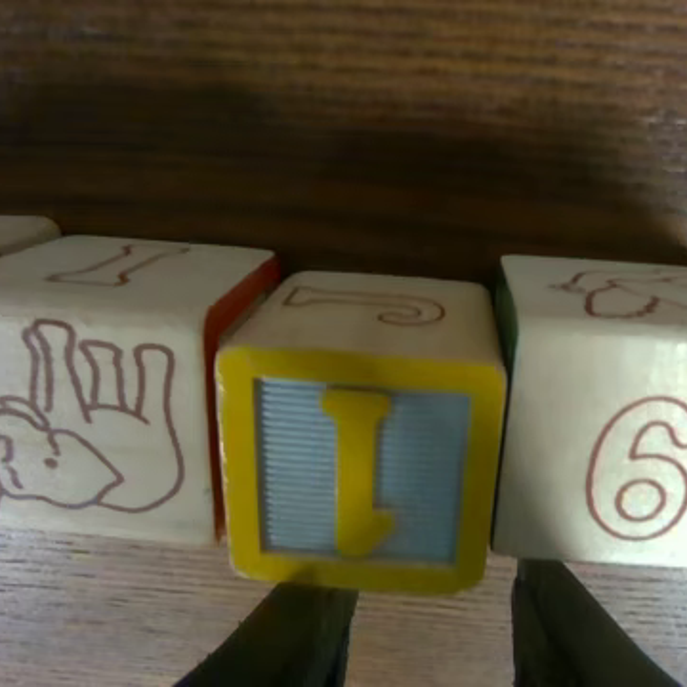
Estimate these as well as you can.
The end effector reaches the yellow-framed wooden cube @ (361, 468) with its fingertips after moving 0.7 centimetres to the left, 3.1 centimetres up and 1.7 centimetres back.
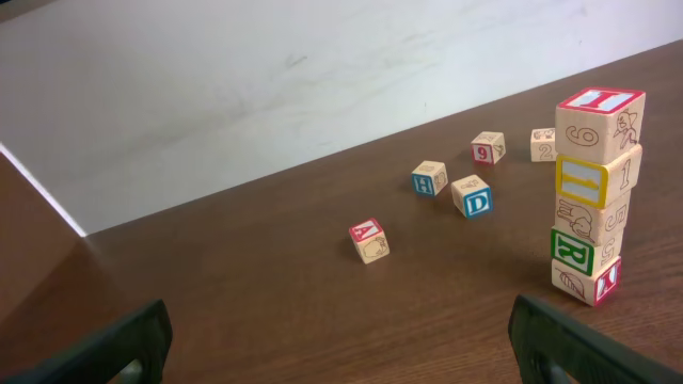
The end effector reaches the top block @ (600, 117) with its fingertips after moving 13.5 centimetres to the right, 2.9 centimetres up and 10.7 centimetres forward.
